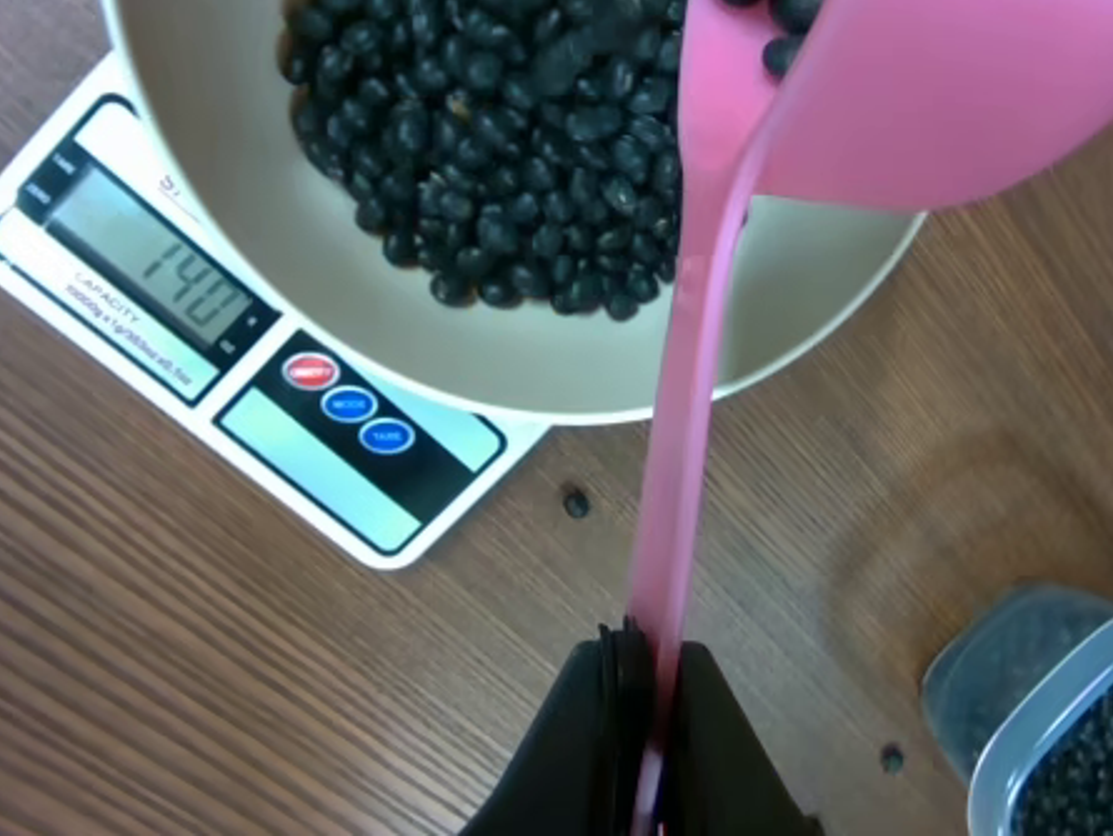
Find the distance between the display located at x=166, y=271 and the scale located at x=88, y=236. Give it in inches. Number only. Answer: 0.8
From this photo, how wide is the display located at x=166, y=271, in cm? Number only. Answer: 1.9
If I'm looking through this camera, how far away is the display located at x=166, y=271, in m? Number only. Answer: 0.220
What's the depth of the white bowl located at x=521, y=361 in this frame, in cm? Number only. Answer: 18.8
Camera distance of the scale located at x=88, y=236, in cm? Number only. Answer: 21.3
